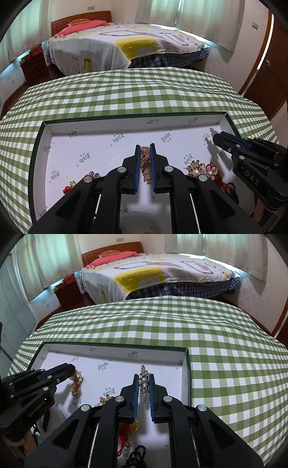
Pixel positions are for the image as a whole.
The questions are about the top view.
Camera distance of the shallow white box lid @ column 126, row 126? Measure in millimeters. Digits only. 157
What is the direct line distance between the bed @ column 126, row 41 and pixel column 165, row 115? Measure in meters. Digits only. 0.333
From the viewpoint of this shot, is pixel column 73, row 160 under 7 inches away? Yep
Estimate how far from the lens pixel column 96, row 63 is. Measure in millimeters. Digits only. 402
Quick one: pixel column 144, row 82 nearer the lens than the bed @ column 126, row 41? Yep
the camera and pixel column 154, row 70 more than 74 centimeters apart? Nope
